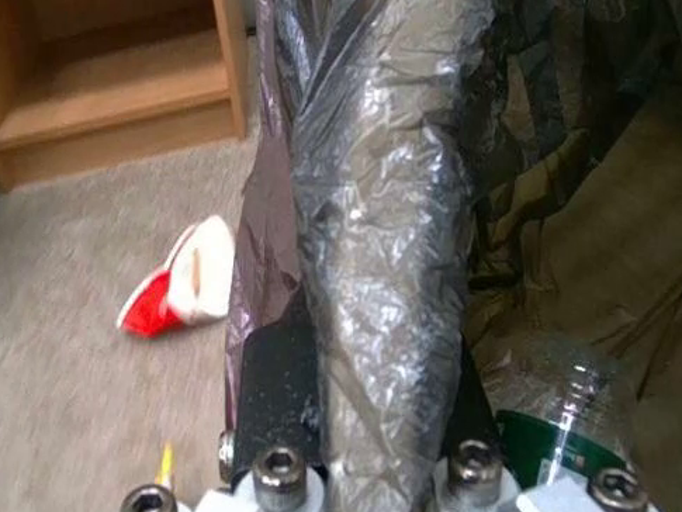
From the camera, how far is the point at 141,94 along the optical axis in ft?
3.32

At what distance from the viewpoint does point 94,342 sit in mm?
749

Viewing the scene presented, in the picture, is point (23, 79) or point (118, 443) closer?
point (118, 443)

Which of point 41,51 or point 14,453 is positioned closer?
point 14,453

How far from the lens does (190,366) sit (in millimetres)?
719

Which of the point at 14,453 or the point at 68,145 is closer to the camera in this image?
the point at 14,453

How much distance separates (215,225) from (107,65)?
431 mm

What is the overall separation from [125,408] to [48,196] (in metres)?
0.40

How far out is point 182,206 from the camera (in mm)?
916

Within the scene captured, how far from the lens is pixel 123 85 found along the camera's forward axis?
103.9 centimetres

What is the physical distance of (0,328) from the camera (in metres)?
0.79

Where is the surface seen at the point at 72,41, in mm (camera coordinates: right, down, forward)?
(-462, -276, 1156)

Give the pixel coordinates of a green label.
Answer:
[529, 442]

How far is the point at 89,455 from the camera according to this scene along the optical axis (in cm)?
65.0

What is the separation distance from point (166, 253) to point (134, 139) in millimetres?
224

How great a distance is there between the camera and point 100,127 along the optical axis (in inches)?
38.88

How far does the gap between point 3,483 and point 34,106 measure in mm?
528

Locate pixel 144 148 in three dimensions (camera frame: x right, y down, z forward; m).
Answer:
(-0.295, -0.120, 1.015)
